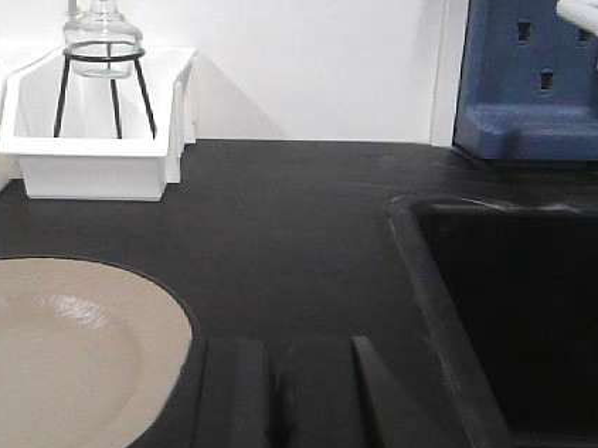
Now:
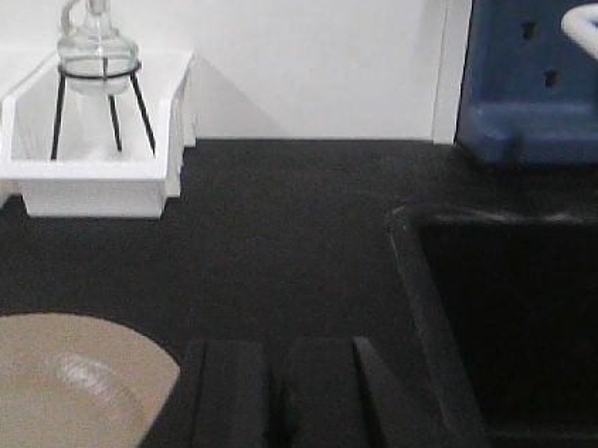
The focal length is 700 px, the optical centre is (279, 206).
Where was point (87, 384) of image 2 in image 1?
[82, 323]
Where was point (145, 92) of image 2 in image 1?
[147, 79]
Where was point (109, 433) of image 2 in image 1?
[104, 362]
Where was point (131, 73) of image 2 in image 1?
[134, 57]
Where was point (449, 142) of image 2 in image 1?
[447, 145]
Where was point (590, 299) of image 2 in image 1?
[590, 291]
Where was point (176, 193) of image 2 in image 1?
[176, 180]
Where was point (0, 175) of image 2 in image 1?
[2, 149]
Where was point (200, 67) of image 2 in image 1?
[201, 64]
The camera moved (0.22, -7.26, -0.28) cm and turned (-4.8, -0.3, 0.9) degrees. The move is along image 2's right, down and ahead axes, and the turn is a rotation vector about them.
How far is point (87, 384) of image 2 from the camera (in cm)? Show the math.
Match in image 1: (82, 323)
Lens distortion: small
Without the rotation = (82, 323) rotated by (4.8, 0.3, -0.9) degrees = (89, 266)
Disparity in y = 266 − 384 = -118 px
Pixels from centre = 266 − 206 = 60 px
Depth = (focal length × move down − pixels from centre × move ahead) / disparity = (700 × (-7.26) − 60 × (-0.28)) / (-118) = (-5082 − (-16.8)) / (-118) = -5065.2 / (-118) = 42.9 cm
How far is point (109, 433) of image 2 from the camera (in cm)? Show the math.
Match in image 1: (104, 362)
Lens distortion: small
Without the rotation = (104, 362) rotated by (4.8, 0.3, -0.9) degrees = (112, 304)
Disparity in y = 304 − 433 = -129 px
Pixels from centre = 304 − 206 = 98 px
Depth = (focal length × move down − pixels from centre × move ahead) / disparity = (700 × (-7.26) − 98 × (-0.28)) / (-129) = (-5082 − (-27.44)) / (-129) = -5054.56 / (-129) = 39.2 cm
